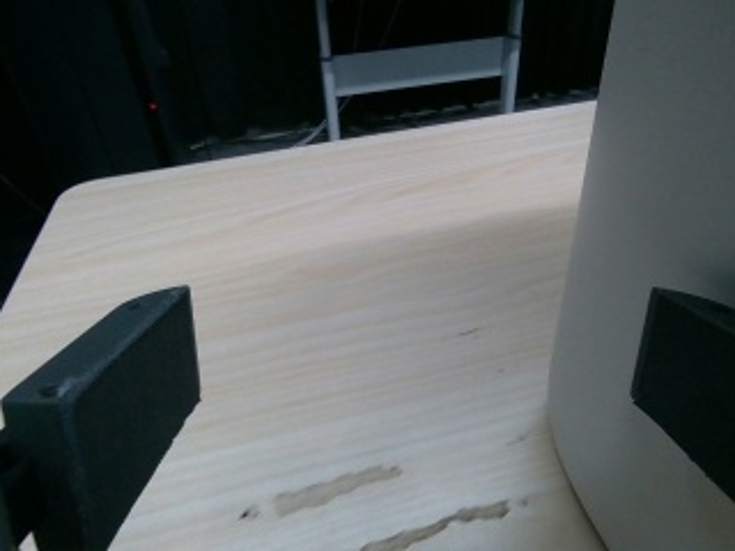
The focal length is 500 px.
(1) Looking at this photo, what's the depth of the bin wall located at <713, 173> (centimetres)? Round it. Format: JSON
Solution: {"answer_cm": 8}
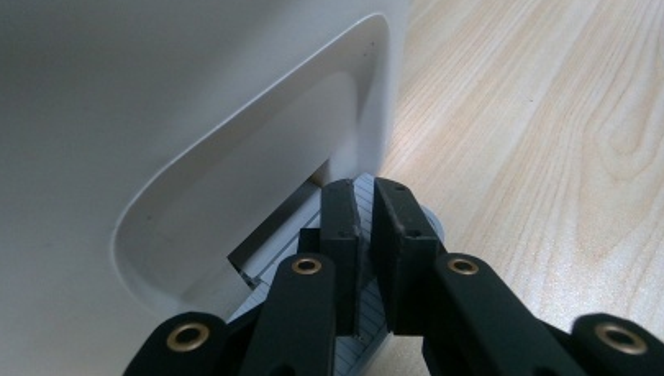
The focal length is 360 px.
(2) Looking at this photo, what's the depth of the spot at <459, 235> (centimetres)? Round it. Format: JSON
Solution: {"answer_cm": 12}
